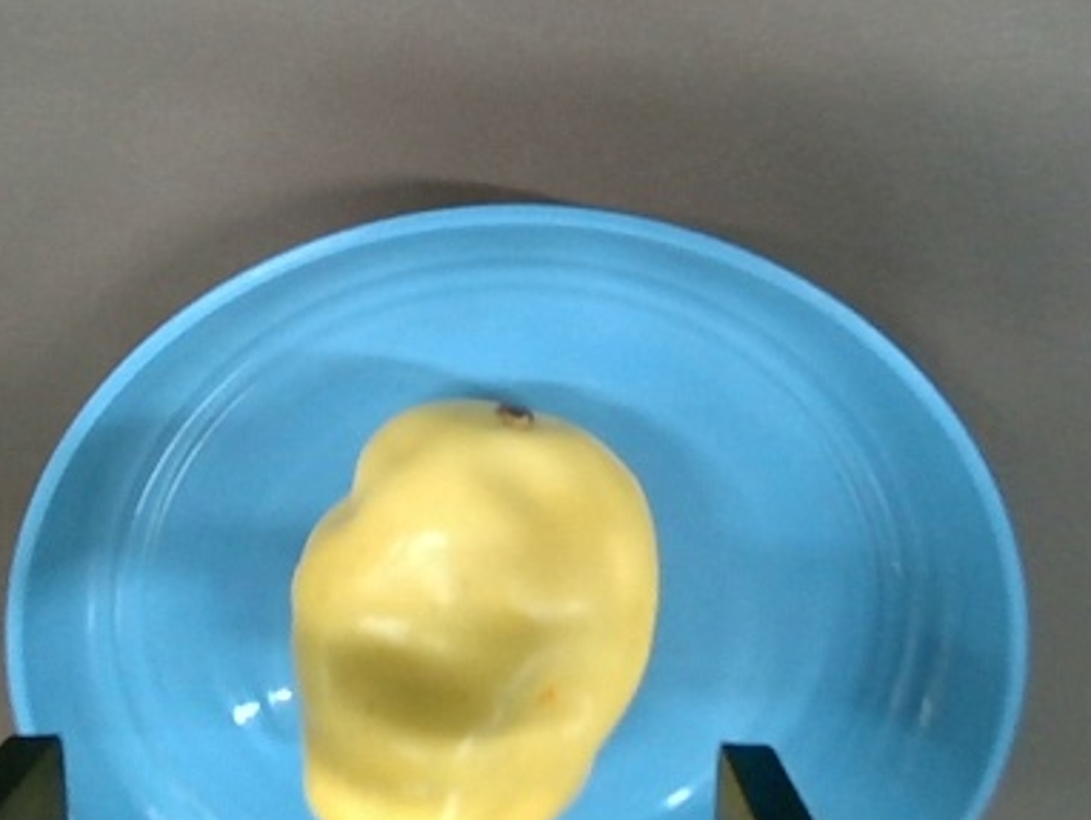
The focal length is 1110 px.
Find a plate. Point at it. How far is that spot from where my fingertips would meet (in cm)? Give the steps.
Where the fingertips would meet: pixel (400, 767), depth: about 16.4 cm
Plate: pixel (843, 587), depth: about 23.5 cm
Forward = object depth - fingertip depth = 23.5 - 16.4 = 7.1 cm
Right of the fingertips: about 9.0 cm
Down from the fingertips: about -1.2 cm
Straight-line distance = sqrt(forward^2 + right^2 + down^2) = sqrt(7.1^2 + 9.0^2 + (-1.2)^2) = 11.5 cm
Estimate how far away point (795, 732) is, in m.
0.248
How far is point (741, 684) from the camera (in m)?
0.246
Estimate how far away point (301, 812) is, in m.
0.256
